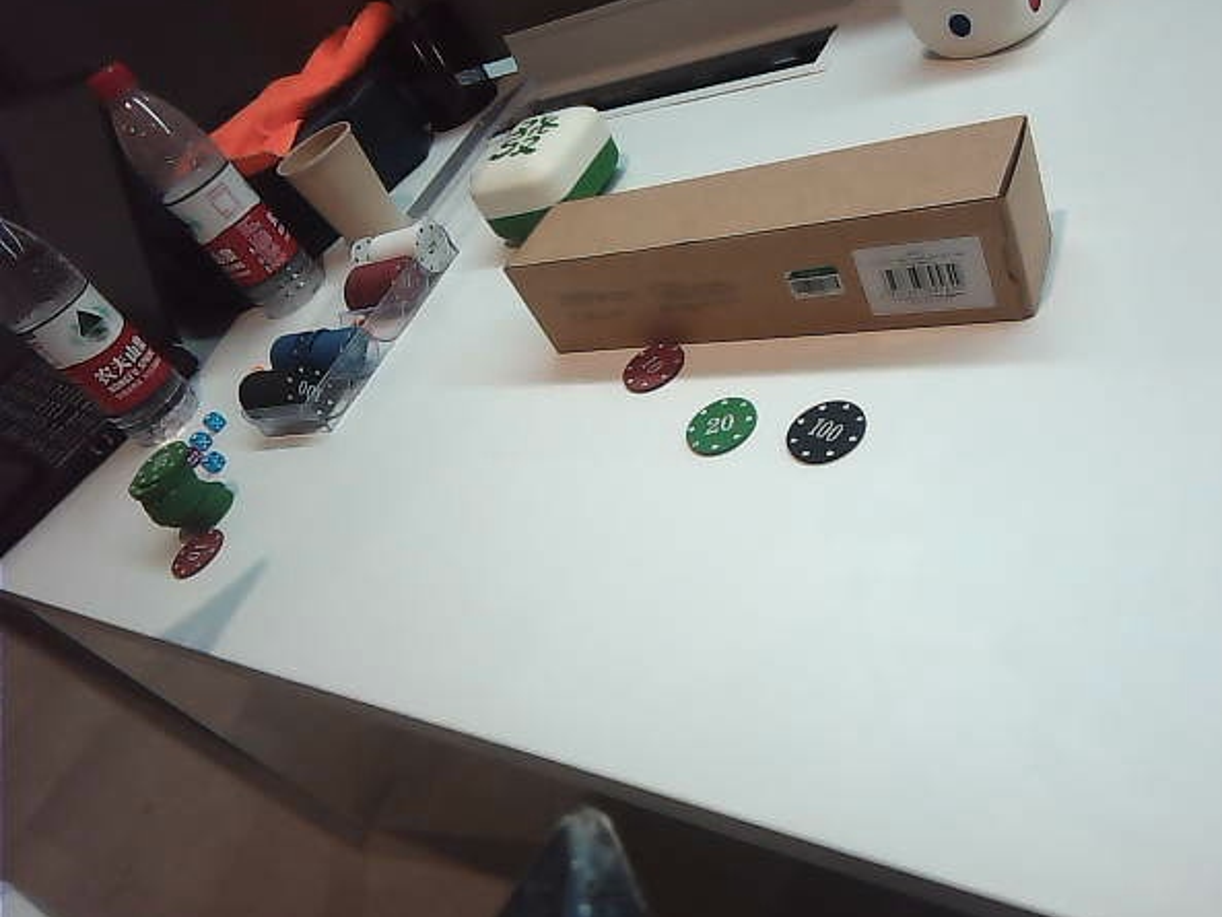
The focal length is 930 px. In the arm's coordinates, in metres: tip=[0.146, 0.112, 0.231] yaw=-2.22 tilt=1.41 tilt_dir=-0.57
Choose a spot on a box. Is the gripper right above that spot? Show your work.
Box: pixel (786, 240)
Where the gripper would land: below the image
Gap right in the image ≈ -0.004 m
Gap up in the image ≈ 0.366 m
Image right, in the arm's axes = (cos(yaw), sin(yaw)) = (cos(-2.22), sin(-2.22)) = (-0.605, -0.797)
Image up, in the arm's axes = (-sin(yaw), cos(yaw)) = (0.797, -0.605)
Move = gap right × image right + gap up × image up = -0.004 × (-0.605, -0.797) + 0.366 × (0.797, -0.605) = (0.294, -0.218) m
New position = tip + move = (0.146, 0.112) + (0.294, -0.218) = (0.440, -0.106) m
Distance to move = √(0.294² + (-0.218)²) = 0.366 m
Lined up (within 0.02 m)? 0.366 ≥ 0.02, so no
